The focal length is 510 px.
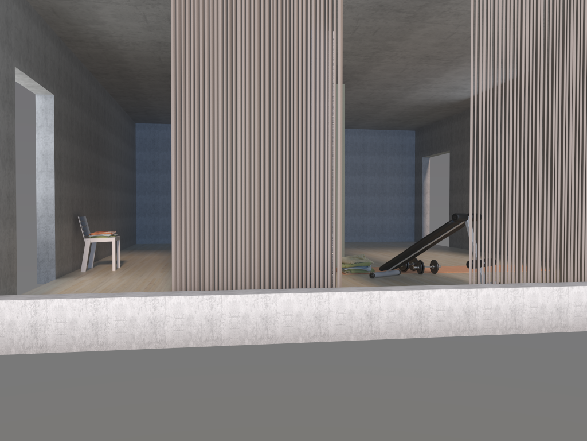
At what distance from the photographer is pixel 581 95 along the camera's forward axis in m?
3.67

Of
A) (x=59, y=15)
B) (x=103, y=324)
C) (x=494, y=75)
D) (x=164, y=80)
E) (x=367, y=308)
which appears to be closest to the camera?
(x=103, y=324)

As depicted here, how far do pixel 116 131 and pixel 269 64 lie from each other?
22.3 feet

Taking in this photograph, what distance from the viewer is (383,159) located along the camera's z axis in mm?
12591

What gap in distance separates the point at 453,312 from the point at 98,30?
479 centimetres

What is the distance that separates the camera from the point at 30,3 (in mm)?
4912

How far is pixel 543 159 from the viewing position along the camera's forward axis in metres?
3.67

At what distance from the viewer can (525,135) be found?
361 cm

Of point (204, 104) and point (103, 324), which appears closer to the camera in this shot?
point (103, 324)

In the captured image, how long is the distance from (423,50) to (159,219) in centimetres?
750

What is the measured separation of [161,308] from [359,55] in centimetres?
470

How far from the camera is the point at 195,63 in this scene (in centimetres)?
324

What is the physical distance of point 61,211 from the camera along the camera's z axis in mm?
5914

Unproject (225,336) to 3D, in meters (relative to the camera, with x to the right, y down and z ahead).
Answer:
(-0.41, 0.71, 3.09)

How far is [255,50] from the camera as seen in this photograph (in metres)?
3.30

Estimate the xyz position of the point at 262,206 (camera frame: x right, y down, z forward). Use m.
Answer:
(-0.20, -0.09, 3.32)

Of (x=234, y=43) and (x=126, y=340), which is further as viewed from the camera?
(x=234, y=43)

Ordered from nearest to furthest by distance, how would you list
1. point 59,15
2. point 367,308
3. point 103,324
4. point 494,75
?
1. point 103,324
2. point 367,308
3. point 494,75
4. point 59,15

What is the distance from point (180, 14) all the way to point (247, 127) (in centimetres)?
83

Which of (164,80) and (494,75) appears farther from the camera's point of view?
(164,80)

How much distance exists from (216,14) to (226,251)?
1524 mm

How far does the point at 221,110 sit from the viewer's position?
3276 millimetres

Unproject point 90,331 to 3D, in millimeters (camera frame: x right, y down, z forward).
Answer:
(-1185, 645, 2972)
